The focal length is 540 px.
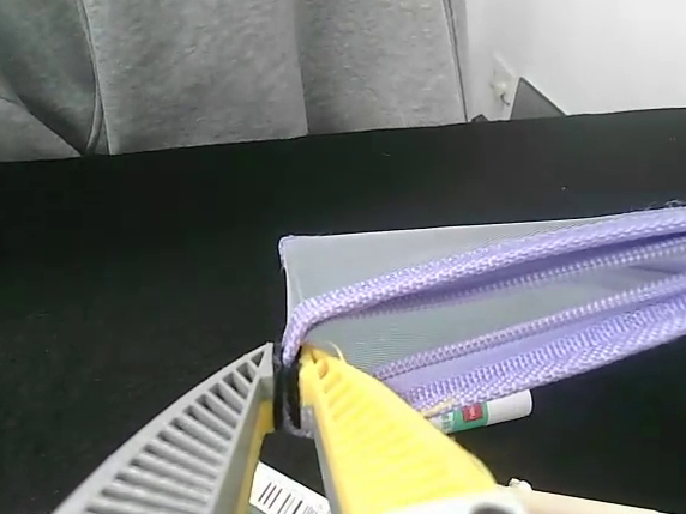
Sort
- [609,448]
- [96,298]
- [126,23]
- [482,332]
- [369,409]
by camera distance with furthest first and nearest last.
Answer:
1. [126,23]
2. [96,298]
3. [609,448]
4. [482,332]
5. [369,409]

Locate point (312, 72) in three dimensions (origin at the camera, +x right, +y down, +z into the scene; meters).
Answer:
(-0.028, -0.168, 0.498)

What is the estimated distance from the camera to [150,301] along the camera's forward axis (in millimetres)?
327

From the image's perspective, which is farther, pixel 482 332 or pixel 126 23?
pixel 126 23

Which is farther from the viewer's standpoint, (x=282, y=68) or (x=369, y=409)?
(x=282, y=68)

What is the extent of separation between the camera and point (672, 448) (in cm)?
24.8

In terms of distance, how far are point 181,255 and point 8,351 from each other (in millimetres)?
111

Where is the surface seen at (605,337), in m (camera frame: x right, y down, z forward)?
(0.073, 0.022, 0.154)

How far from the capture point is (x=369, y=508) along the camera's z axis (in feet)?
0.28

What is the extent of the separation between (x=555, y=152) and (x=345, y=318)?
363mm

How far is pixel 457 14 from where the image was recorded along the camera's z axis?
50.0 cm

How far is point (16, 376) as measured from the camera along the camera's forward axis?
284 mm

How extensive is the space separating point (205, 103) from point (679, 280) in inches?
16.01

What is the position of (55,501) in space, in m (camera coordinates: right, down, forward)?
(-0.124, 0.105, 0.233)

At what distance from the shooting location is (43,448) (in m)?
0.25

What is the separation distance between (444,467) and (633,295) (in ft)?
0.32

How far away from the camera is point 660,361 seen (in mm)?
286

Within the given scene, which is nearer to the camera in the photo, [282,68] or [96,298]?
[96,298]

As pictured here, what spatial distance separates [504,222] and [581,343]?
9.25 inches

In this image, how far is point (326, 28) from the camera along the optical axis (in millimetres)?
481

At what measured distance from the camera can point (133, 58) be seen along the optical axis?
43.6cm

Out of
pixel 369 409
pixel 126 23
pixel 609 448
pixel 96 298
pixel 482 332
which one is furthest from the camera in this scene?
pixel 126 23

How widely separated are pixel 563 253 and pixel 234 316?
20.9 centimetres
